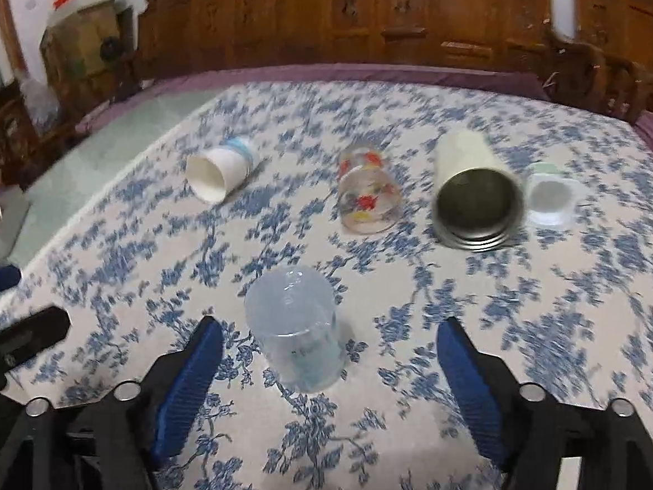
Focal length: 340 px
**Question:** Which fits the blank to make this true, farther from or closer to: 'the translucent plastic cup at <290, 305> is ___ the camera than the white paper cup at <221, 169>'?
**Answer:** Closer to

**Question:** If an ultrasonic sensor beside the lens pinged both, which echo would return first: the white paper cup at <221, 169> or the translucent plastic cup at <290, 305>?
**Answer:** The translucent plastic cup

